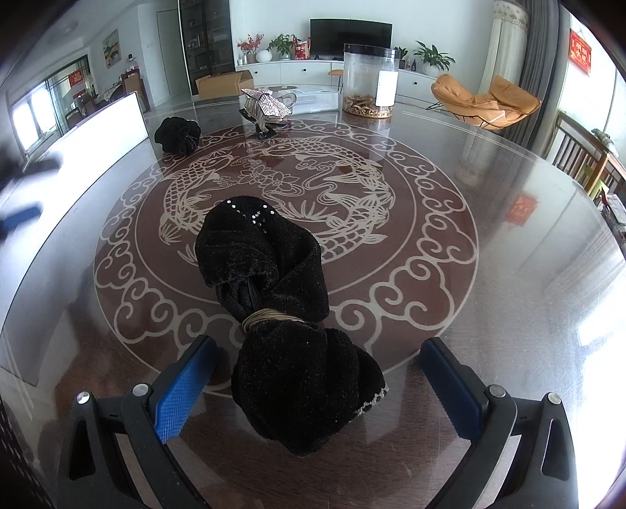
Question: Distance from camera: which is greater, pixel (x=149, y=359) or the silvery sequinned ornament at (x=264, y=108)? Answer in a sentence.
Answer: Of pixel (x=149, y=359) and the silvery sequinned ornament at (x=264, y=108), the camera is farther from the silvery sequinned ornament at (x=264, y=108).

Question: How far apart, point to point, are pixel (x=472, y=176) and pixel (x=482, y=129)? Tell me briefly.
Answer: Going straight from pixel (x=472, y=176) to pixel (x=482, y=129) covers 0.283 metres.

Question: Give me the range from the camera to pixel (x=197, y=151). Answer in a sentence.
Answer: From the viewpoint of this photo, pixel (x=197, y=151) is 0.251 metres away.

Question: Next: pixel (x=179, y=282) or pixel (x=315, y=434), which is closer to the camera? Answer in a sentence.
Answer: Checking pixel (x=179, y=282) against pixel (x=315, y=434), the one with less depth is pixel (x=315, y=434).

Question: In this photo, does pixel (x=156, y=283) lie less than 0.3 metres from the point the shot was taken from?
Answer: yes

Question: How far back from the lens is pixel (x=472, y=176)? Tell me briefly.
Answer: The camera is separated from pixel (x=472, y=176) by 0.222 metres.

